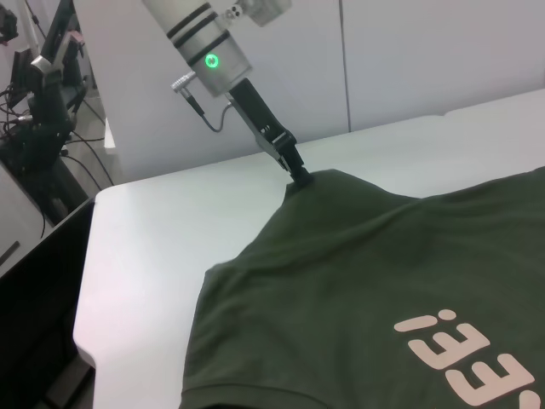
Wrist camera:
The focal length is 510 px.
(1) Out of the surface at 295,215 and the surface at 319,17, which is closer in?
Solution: the surface at 295,215
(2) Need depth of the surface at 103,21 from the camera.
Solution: roughly 0.773 m
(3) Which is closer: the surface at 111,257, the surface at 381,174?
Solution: the surface at 111,257
